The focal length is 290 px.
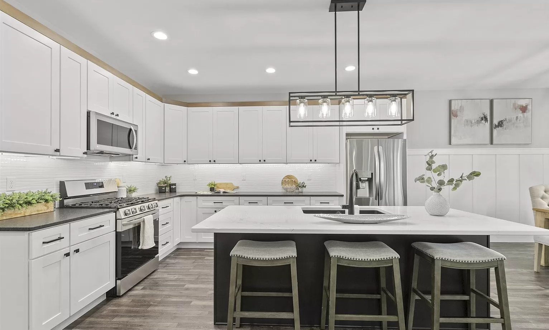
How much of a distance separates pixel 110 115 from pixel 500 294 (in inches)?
157

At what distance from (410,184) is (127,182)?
4.75 metres

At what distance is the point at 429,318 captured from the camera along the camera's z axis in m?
2.29

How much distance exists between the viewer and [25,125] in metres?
2.21

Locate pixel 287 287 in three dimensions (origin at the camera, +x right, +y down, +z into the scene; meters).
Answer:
(0.11, 0.98, 2.31)

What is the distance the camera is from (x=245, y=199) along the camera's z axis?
473 centimetres

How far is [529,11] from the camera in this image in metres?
2.64

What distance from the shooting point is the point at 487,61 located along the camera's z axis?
386 centimetres

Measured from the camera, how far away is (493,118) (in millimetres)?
5133

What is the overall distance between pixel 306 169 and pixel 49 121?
3839mm

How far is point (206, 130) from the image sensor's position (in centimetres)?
509

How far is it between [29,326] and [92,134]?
1.76 m

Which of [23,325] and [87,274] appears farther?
[87,274]

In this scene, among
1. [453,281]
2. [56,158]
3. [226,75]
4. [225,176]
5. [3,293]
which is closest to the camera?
[3,293]

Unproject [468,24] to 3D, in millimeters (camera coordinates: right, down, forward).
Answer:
(1923, -1395, 2846)

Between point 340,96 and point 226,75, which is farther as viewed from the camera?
point 226,75

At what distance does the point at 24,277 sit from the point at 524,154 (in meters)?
6.97

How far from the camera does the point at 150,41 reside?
3.20 metres

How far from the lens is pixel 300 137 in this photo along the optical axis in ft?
16.4

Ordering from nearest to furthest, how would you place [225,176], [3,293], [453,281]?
[3,293] < [453,281] < [225,176]

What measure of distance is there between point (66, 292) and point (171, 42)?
2.62 meters

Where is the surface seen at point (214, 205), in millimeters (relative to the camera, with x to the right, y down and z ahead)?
(-991, 671, 4750)

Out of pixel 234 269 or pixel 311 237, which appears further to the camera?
pixel 311 237
